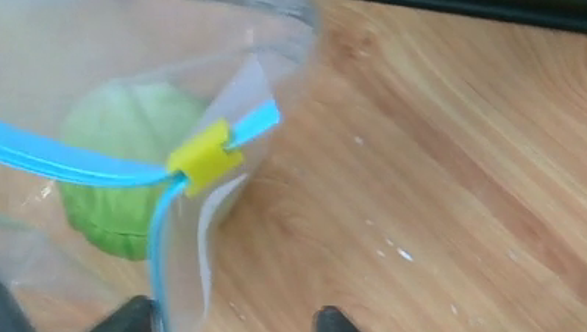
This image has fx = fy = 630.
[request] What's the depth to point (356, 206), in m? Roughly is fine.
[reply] 0.36 m.
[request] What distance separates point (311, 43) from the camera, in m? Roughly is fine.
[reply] 0.39 m.
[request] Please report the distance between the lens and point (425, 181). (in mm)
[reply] 348 mm.
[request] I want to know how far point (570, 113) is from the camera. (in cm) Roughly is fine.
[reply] 33 cm.
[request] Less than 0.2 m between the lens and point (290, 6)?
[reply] No.
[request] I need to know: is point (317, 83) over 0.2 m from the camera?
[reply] Yes.
